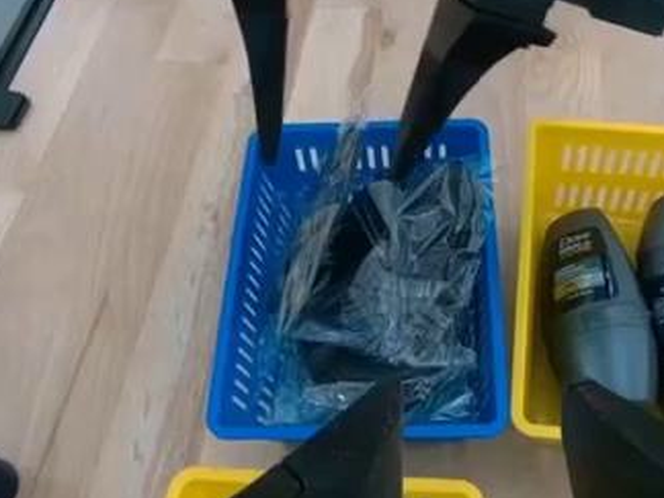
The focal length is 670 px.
| range to the point at (175, 402) | 32.3 cm |
| sensor-to-point at (523, 363) distance | 24.6 cm |
| depth to the point at (56, 101) | 44.5 cm |
| shallower of the point at (326, 482) and the point at (44, 203) | the point at (326, 482) |
| depth to the point at (197, 240) | 37.1 cm |
| measured depth of the point at (93, 281) | 36.7 cm |
